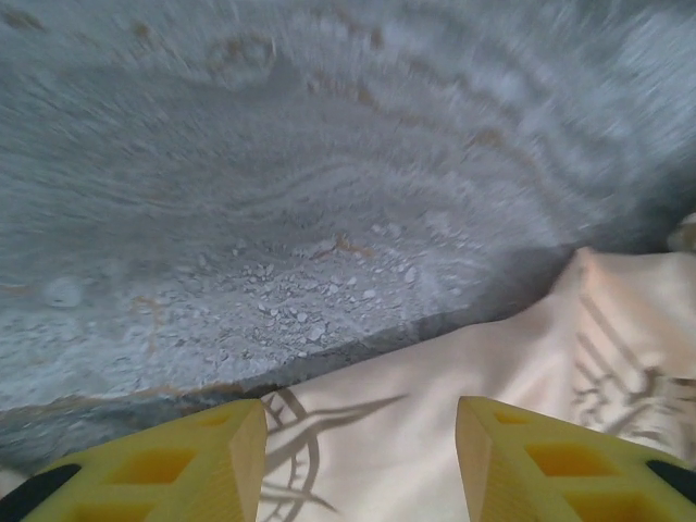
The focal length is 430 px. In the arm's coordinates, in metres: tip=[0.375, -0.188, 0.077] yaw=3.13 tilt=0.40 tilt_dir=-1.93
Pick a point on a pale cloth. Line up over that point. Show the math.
Pale cloth: at (457, 381)
Spot straight below the gripper: (336, 349)
Error right in the image: about 0.042 m
Error up in the image: about -0.012 m
Image right, in the arm's axes = (cos(yaw), sin(yaw)) = (cos(3.13), sin(3.13)) = (-1.000, 0.012)
Image up, in the arm's axes = (-sin(yaw), cos(yaw)) = (-0.012, -1.000)
Move = error right * image right + error up * image up = 0.042 * (-1.000, 0.012) + (-0.012) * (-0.012, -1.000) = (-0.042, 0.013) m
Target = tip + move = (0.375, -0.188) + (-0.042, 0.013) = (0.333, -0.175) m
Length of the move = sqrt((-0.042)^2 + 0.013^2) = 0.044 m
Lined up already (within 0.02 m)? 0.044 >= 0.02, so no
